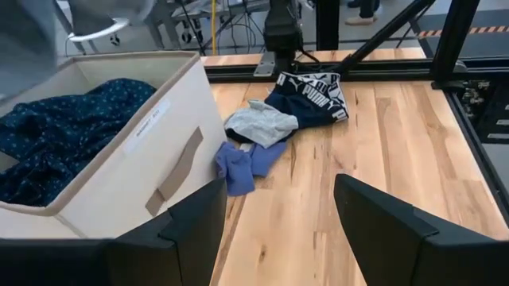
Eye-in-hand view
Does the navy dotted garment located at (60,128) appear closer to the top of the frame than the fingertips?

Yes.

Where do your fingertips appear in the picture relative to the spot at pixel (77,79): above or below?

In the picture, the fingertips are below the spot at pixel (77,79).

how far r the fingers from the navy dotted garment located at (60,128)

Estimated at 14.7 in.

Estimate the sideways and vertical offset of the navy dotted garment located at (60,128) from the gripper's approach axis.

You'd move 11.1 in to the left and 1.6 in down.

